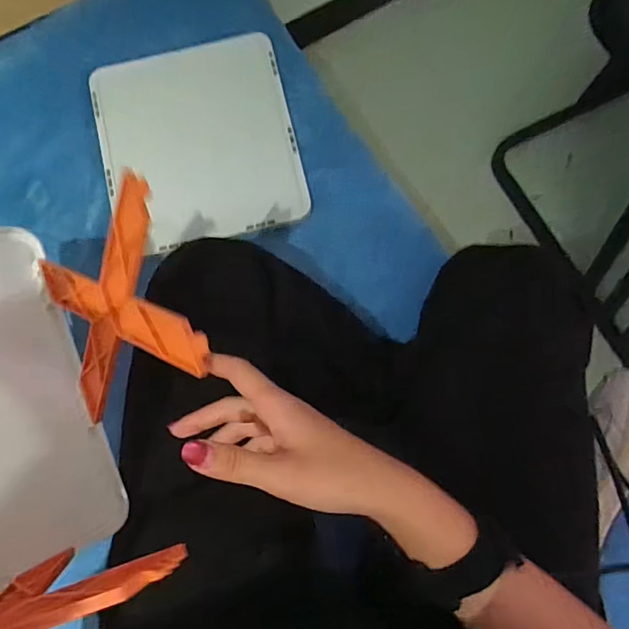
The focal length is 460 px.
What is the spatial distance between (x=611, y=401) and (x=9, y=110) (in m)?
0.77

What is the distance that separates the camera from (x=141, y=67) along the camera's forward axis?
562mm

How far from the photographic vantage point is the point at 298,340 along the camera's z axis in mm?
442

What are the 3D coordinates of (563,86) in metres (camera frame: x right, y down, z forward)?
(0.562, -0.515, 1.026)

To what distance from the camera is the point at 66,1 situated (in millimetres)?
588

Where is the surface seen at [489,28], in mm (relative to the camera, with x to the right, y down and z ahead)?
(418, -682, 1085)

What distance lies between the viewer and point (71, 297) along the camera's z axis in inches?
14.50

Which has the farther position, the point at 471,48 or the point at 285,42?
the point at 471,48

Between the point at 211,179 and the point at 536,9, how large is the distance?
923 millimetres

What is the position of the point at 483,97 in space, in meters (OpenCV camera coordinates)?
(0.435, -0.560, 1.173)

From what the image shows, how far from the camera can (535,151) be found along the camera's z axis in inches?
43.77

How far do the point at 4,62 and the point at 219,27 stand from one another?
0.27m

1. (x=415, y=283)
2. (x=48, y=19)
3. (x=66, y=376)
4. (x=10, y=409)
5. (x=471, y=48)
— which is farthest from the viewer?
(x=471, y=48)

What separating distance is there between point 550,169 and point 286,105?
798 mm

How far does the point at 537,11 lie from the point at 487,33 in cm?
11.4

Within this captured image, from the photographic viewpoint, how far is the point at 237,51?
1.855ft

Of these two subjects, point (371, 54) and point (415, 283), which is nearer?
point (415, 283)

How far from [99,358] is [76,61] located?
0.44 meters

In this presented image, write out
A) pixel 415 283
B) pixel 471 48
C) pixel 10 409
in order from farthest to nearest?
pixel 471 48
pixel 415 283
pixel 10 409

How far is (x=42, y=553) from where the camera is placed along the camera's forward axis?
33.1 centimetres

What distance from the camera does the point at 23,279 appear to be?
37.3cm

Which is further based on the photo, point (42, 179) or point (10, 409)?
point (42, 179)

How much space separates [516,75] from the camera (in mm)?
1102
